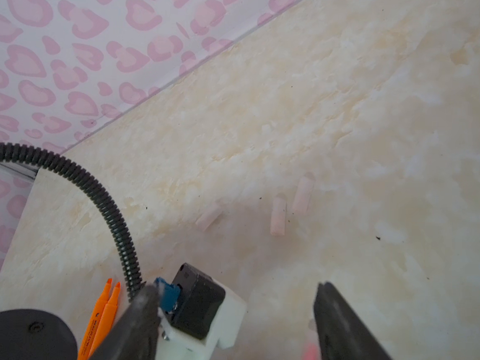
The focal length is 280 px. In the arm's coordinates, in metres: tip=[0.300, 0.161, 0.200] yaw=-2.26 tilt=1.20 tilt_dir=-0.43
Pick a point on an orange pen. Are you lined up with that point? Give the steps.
Orange pen: pixel (87, 340)
Going straight down, the gripper lands at: (365, 338)
Gap right in the image ≈ -0.335 m
Gap up in the image ≈ 0.014 m
Image right, in the arm's axes = (cos(yaw), sin(yaw)) = (cos(-2.26), sin(-2.26)) = (-0.636, -0.772)
Image up, in the arm's axes = (-sin(yaw), cos(yaw)) = (0.772, -0.636)
Move = gap right × image right + gap up × image up = -0.335 × (-0.636, -0.772) + 0.014 × (0.772, -0.636) = (0.224, 0.250) m
Goal = tip + move = (0.300, 0.161) + (0.224, 0.250) = (0.524, 0.411) m
Distance to move = √(0.224² + 0.250²) = 0.336 m
Lined up (within 0.02 m)? 0.336 ≥ 0.02, so no
